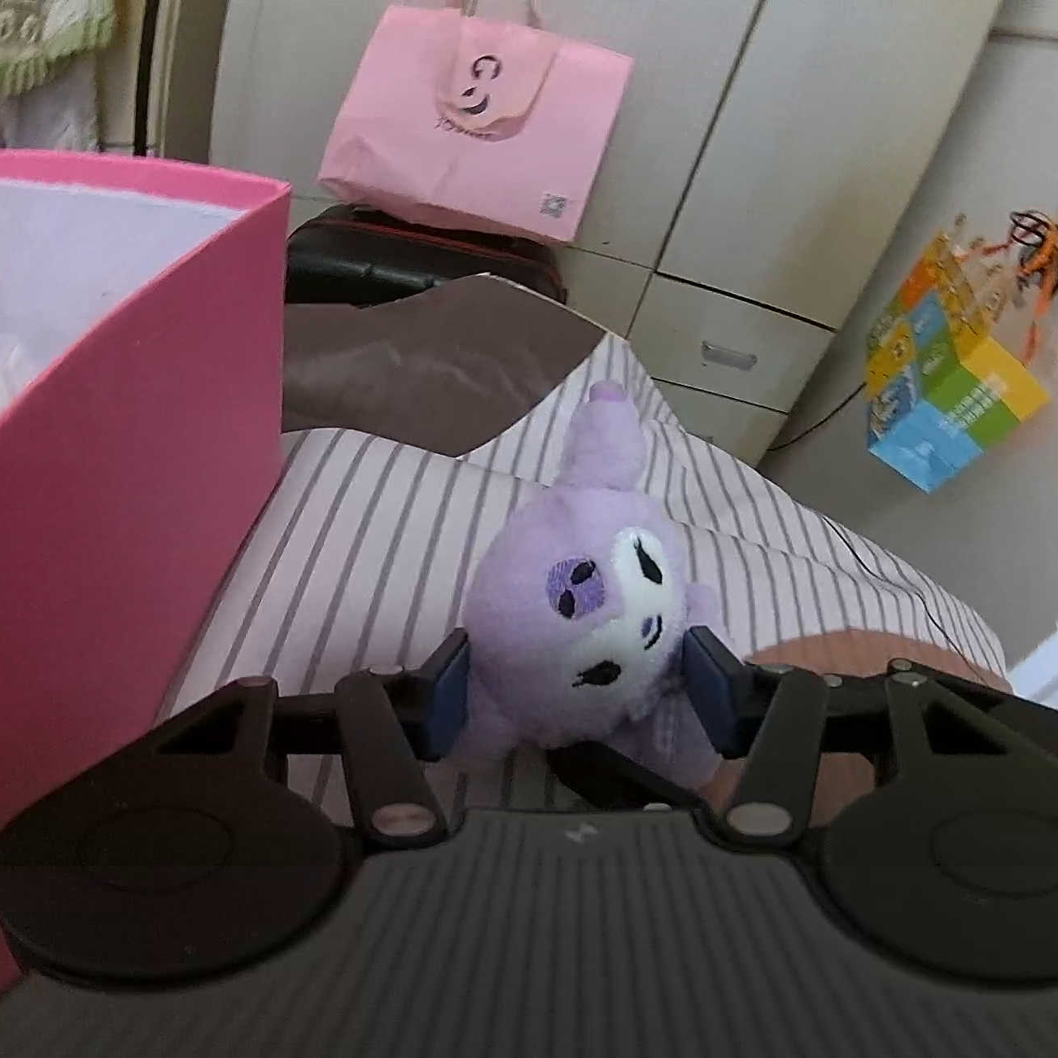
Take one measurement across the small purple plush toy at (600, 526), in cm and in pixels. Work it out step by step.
Actual size ≈ 9.1 cm
Edges: (586, 740), (611, 382)
Apparent size = sqrt((611 - 586)^2 + (740 - 382)^2) = 359 px
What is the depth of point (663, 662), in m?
0.140
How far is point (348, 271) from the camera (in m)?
0.607
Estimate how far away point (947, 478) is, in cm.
58.3
